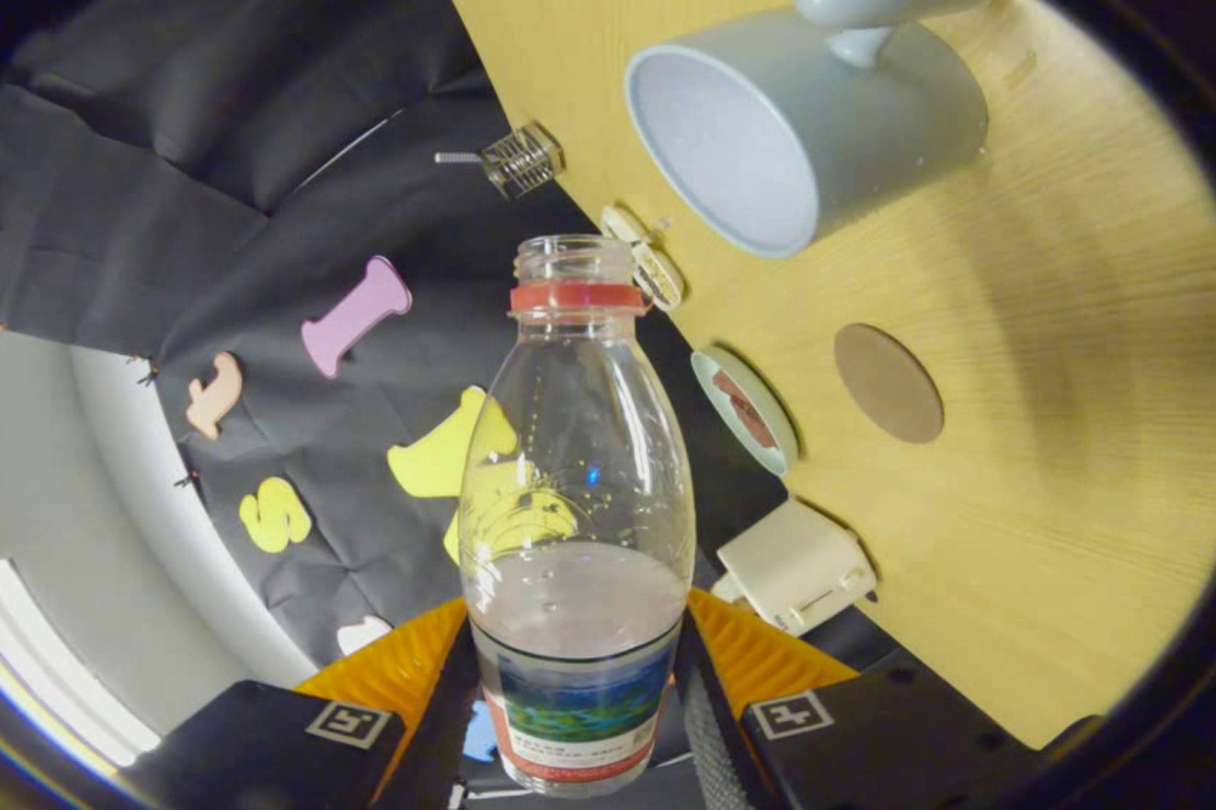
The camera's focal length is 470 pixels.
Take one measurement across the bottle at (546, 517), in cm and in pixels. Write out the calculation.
Actual size ≈ 5.5 cm
Endpoints: (458, 517), (694, 517)
Size in the image = 694 - 458 = 236 px
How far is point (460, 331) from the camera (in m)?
0.874
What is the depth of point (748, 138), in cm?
9.0
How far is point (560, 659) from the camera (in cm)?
9.5
